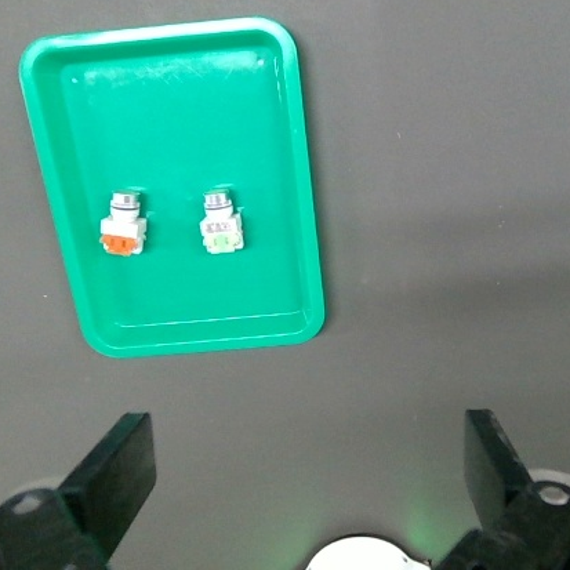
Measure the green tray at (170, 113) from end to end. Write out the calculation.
Physical size ≈ 33.0 cm
Opposite edges: (154, 28), (189, 351)
Size in pixels = √((189 − 154)² + (351 − 28)²) = 325 px
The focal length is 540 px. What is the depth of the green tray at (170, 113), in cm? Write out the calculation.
Depth = focal length × physical size ÷ size in pixels = 540 × 33.0 ÷ 325 = 54.8 cm
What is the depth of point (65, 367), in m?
0.617
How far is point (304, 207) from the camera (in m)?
0.537
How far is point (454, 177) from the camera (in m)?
0.558
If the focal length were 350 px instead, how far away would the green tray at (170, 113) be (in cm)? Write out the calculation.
Depth = focal length × physical size ÷ size in pixels = 350 × 33.0 ÷ 325 = 35.5 cm
